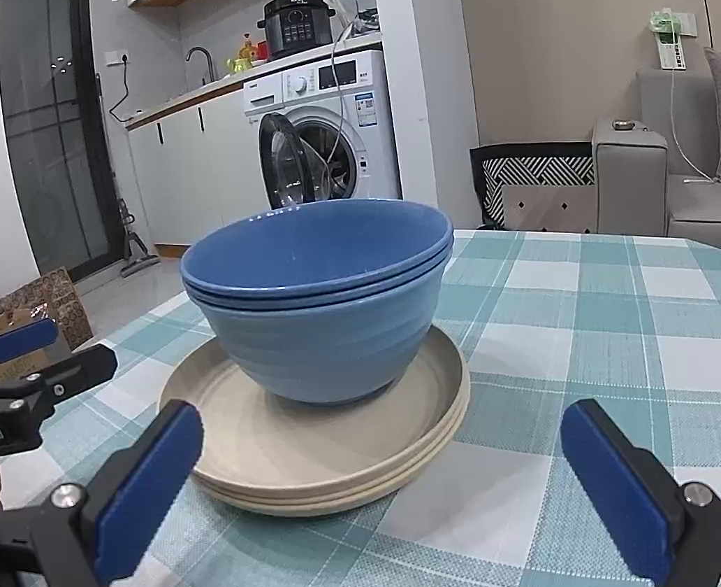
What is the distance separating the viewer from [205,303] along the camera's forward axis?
0.21 m

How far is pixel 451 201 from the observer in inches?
59.15

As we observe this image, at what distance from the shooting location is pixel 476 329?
1.183 feet

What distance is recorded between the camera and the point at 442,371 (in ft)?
0.91

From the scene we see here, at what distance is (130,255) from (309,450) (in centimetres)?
261.2

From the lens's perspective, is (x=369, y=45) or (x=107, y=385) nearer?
(x=107, y=385)

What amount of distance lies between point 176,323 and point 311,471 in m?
0.32

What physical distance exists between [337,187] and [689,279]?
129.3cm

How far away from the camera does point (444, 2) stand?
4.365 feet

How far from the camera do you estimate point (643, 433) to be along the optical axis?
0.687 feet

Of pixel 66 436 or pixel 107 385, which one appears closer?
pixel 66 436

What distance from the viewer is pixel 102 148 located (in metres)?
2.13

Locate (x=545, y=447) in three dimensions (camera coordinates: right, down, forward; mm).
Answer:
(108, 92, 225)

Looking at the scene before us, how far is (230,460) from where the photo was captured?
0.763ft

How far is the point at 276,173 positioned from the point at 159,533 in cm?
153.5

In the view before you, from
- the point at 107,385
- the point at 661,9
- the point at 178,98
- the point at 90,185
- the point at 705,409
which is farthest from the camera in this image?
the point at 90,185

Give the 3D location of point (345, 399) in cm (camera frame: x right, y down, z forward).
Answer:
(-0.9, 6.2, 24.5)

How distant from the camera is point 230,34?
2167 millimetres

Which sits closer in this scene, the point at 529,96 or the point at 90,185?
the point at 529,96

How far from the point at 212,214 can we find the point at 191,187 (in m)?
0.20

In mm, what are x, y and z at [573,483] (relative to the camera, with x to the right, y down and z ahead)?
(113, 104, 195)

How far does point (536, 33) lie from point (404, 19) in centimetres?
64.4

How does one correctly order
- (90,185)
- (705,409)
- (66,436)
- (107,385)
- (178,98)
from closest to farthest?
(705,409)
(66,436)
(107,385)
(178,98)
(90,185)
